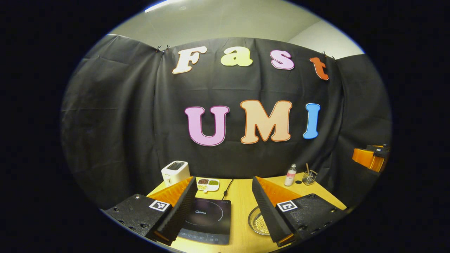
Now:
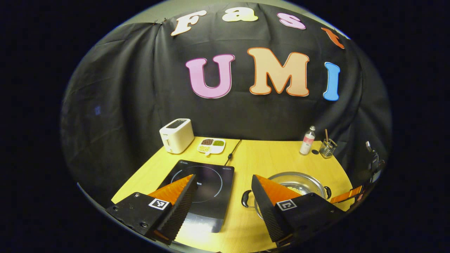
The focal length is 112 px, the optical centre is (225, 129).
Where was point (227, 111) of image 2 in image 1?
[221, 156]
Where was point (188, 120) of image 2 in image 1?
[186, 163]
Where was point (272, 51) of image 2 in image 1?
[261, 102]
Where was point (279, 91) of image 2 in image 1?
[265, 139]
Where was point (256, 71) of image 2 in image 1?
[247, 123]
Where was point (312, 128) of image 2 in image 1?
[293, 165]
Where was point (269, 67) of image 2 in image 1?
[257, 119]
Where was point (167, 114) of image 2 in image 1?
[165, 155]
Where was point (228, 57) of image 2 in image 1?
[224, 109]
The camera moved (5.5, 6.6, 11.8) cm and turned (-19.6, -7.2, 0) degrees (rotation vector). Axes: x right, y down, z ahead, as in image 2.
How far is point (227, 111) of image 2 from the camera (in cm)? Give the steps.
Match in image 1: (221, 156)
Lens distortion: small
Without the rotation = (221, 156) rotated by (19.6, 7.2, 0) degrees = (235, 117)
Disparity in x = 235 - 227 = 8 px, too small to triangulate
Depth: about 64.4 cm
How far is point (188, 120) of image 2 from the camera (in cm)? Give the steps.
Match in image 1: (186, 163)
Lens distortion: too large to triangulate
Depth: about 68.0 cm
